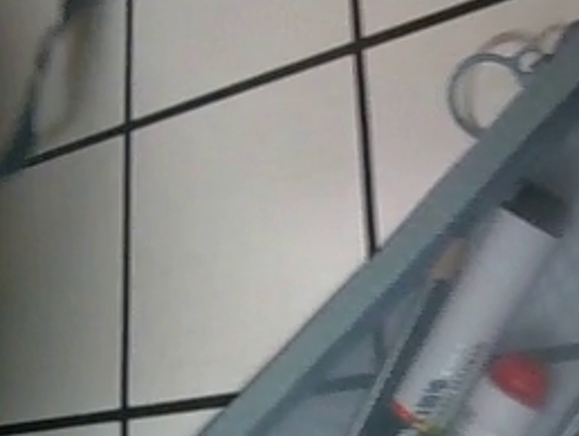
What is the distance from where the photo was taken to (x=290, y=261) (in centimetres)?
27.1

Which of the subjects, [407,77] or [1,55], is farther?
[1,55]

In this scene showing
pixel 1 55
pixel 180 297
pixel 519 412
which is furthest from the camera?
pixel 1 55

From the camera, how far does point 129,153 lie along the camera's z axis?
1.068 ft

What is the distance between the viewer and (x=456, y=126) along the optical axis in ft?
0.80

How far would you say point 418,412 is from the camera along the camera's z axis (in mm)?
228

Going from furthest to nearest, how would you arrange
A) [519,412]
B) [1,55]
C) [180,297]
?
1. [1,55]
2. [180,297]
3. [519,412]

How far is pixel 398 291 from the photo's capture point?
0.24 m

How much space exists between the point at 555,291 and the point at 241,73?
136 millimetres

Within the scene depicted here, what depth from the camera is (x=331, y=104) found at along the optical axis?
27.2cm

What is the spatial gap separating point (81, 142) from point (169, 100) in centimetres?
4.7

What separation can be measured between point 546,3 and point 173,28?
143 millimetres

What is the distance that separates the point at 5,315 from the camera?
35.1 cm

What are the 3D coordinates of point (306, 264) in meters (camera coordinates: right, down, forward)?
(0.006, 0.014, 0.267)

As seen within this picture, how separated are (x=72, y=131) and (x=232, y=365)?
0.12 meters

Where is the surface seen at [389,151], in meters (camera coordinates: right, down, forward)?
(0.029, -0.019, 0.256)

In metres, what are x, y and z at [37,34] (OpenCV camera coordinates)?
(-0.101, -0.075, 0.375)

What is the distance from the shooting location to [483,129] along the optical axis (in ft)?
0.78

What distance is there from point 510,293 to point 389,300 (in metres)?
0.04

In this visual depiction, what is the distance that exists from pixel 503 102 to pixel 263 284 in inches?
3.64

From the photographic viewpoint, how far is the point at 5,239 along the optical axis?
0.36 m

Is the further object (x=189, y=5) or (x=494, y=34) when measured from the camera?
(x=189, y=5)
